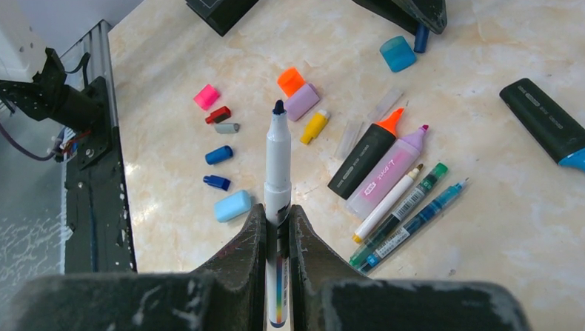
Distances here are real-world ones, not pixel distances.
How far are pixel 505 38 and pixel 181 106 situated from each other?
1.312ft

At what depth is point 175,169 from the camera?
16.59 inches

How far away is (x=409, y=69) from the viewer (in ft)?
1.059

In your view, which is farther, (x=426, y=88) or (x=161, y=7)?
(x=161, y=7)

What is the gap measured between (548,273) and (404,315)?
250 millimetres

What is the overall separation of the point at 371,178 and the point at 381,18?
0.652 feet

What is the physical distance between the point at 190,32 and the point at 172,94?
0.123 m

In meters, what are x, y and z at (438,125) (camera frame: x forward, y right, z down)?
(0.288, 0.131, -0.036)

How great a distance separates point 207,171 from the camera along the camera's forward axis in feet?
1.292

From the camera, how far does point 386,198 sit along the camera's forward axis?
0.274 m

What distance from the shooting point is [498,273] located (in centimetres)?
22.6

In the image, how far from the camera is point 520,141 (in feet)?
0.830

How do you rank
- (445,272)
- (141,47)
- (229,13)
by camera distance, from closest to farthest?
(445,272)
(229,13)
(141,47)

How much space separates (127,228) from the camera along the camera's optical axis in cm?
41.9

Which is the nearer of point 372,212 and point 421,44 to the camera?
point 372,212

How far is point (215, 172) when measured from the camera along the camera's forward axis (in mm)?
388

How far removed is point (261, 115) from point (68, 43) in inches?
25.01

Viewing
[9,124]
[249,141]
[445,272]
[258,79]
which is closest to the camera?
[445,272]

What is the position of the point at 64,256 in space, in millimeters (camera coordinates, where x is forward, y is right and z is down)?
(446, -325, 129)

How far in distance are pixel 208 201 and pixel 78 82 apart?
0.475 meters

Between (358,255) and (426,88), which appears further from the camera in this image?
(426,88)

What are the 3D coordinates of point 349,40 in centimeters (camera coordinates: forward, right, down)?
(37.3, 6.7, -14.5)

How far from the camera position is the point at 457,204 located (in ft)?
0.840
